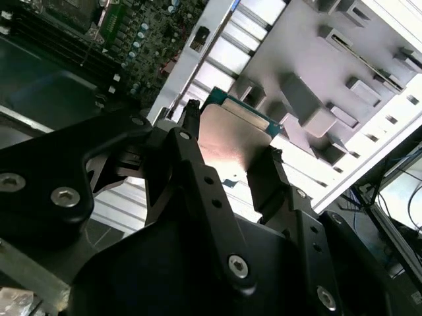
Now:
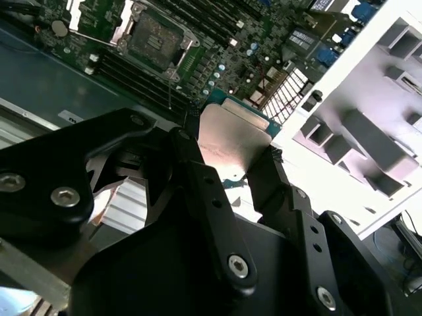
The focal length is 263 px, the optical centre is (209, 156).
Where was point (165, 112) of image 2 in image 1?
[93, 78]
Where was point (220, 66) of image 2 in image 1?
[142, 25]
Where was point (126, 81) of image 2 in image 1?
[48, 44]
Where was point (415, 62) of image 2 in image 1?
[347, 21]
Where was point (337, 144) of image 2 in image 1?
[278, 111]
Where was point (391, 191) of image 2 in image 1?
[334, 159]
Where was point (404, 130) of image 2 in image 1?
[344, 95]
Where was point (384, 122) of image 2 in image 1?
[323, 86]
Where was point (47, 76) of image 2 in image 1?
out of view
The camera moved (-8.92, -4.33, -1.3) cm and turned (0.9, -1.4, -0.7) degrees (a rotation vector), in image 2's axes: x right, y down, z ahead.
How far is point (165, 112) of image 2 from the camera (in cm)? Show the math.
In image 1: (93, 78)
Lens distortion: small
Corrected for the turn = (93, 78) rotated by (-0.9, 1.4, 0.7) degrees = (102, 82)
Disparity in x = 102 - 165 = -63 px
Pixels from centre = 102 - 209 = -107 px
Depth = (focal length * move right - pixels from centre * move ahead) / disparity = (263 * (-8.92) - (-107) * (-1.3)) / (-63) = (-2345.96 - 139.1) / (-63) = -2485.06 / (-63) = 39.4 cm
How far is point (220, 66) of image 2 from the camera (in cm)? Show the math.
In image 1: (142, 25)
Lens distortion: small
Corrected for the turn = (142, 25) rotated by (-0.9, 1.4, 0.7) degrees = (151, 30)
Disparity in x = 151 - 220 = -69 px
Pixels from centre = 151 - 209 = -58 px
Depth = (focal length * move right - pixels from centre * move ahead) / disparity = (263 * (-8.92) - (-58) * (-1.3)) / (-69) = (-2345.96 - 75.4) / (-69) = -2421.36 / (-69) = 35.1 cm
